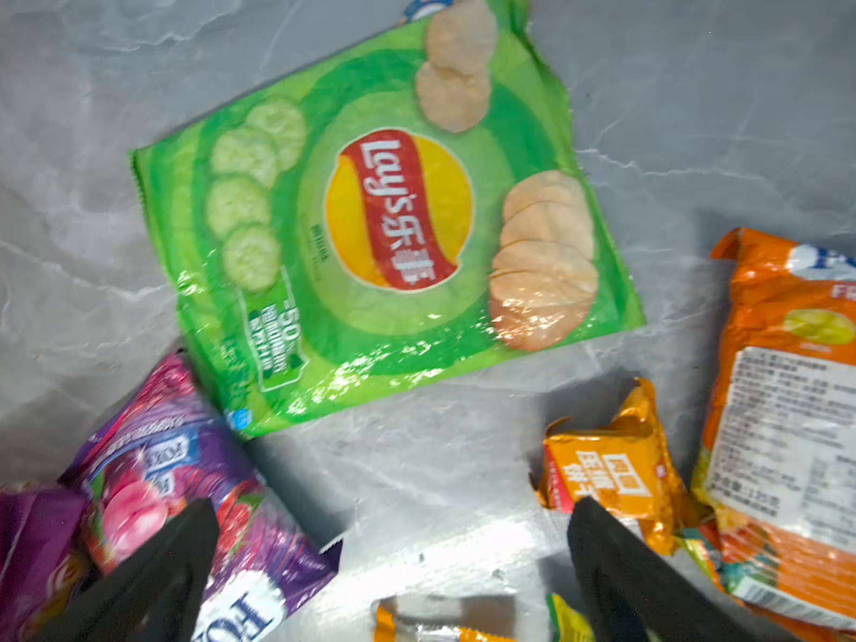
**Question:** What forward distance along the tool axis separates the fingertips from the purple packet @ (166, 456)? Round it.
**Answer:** That'd be 8 cm.

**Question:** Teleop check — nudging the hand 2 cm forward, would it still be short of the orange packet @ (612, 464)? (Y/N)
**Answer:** Y

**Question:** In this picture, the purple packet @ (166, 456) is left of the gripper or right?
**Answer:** Left, judging by the image.

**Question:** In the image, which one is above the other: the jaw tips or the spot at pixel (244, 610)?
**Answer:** The jaw tips appear above the spot at pixel (244, 610) in the image.

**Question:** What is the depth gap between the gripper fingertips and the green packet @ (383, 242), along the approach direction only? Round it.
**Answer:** Approximately 12 cm.

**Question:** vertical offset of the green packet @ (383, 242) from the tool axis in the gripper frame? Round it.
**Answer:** The gripper's vertical error to the green packet @ (383, 242), expressed in its own frame, is 3 cm up.

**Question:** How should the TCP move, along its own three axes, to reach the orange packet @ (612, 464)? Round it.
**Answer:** In the end effector's own frame, reaching the orange packet @ (612, 464) takes a move of 10 cm to the right, 4 cm down and 5 cm forward.

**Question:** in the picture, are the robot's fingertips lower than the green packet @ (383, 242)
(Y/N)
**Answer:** Y.

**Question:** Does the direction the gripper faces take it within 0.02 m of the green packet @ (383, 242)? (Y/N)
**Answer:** N

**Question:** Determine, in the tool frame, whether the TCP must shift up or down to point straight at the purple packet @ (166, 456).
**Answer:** In the gripper's frame, pointing straight at the purple packet @ (166, 456) requires the gripper to move down.

